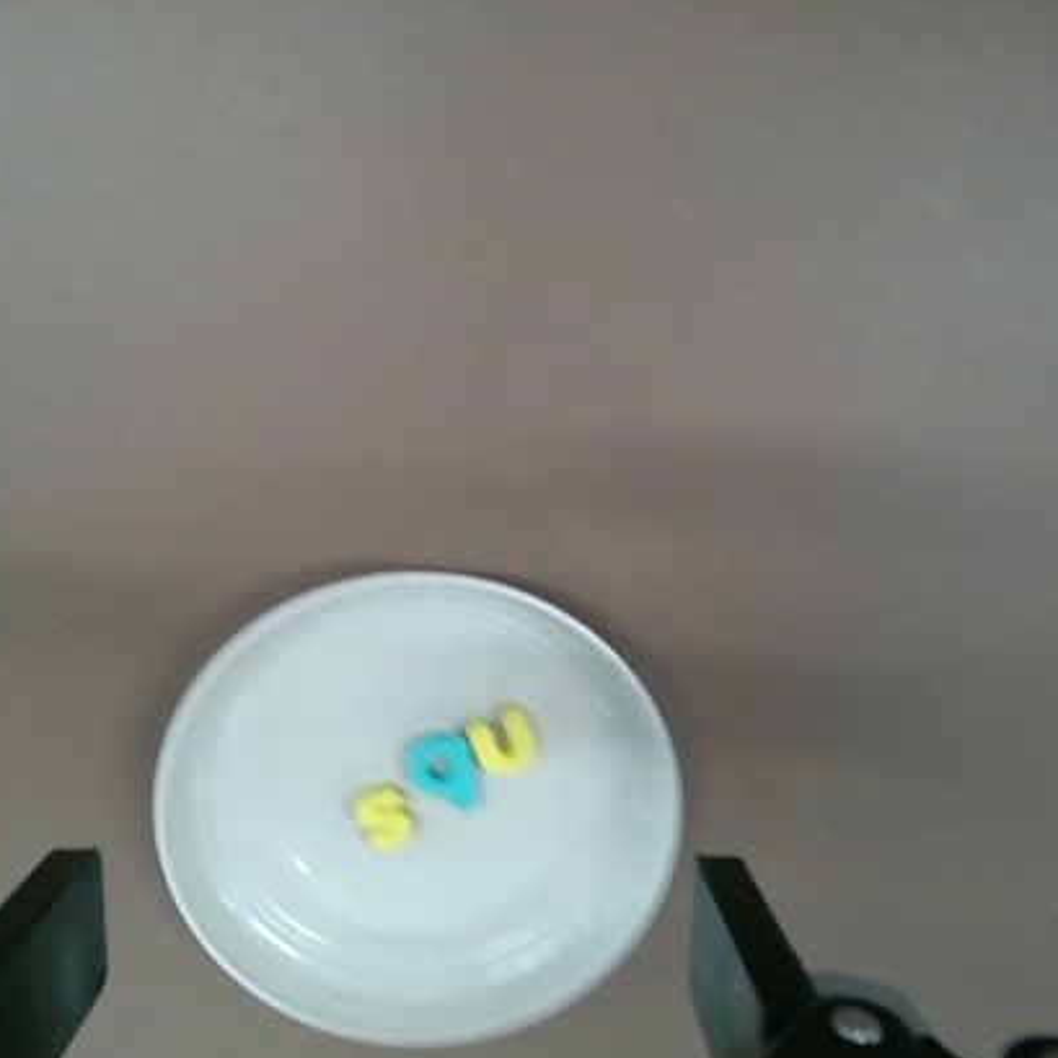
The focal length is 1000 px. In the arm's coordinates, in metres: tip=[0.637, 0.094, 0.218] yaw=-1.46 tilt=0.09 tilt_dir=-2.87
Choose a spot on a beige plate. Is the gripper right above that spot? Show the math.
Beige plate: pixel (531, 901)
Going straight down, the gripper lands at: (429, 553)
Offset right in the picture ≈ 0.039 m
Offset up in the picture ≈ -0.147 m
Picture right, in the arm's axes = (cos(yaw), sin(yaw)) = (cos(-1.46), sin(-1.46)) = (0.111, -0.994)
Picture up, in the arm's axes = (-sin(yaw), cos(yaw)) = (0.994, 0.111)
Move = offset right · picture right + offset up · picture up = 0.039 · (0.111, -0.994) + (-0.147) · (0.994, 0.111) = (-0.142, -0.055) m
Target = tip + move = (0.637, 0.094) + (-0.142, -0.055) = (0.495, 0.039) m
Length of the move = √((-0.142)² + (-0.055)²) = 0.152 m
Lined up (within 0.02 m)? 0.152 ≥ 0.02, so no
